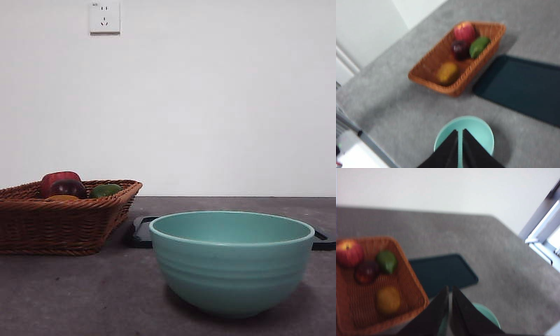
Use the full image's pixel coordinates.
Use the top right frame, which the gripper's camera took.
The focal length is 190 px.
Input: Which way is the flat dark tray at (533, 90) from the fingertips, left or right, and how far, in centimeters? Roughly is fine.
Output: 18 to the right
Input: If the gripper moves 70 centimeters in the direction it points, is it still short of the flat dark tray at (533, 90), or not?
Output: No.
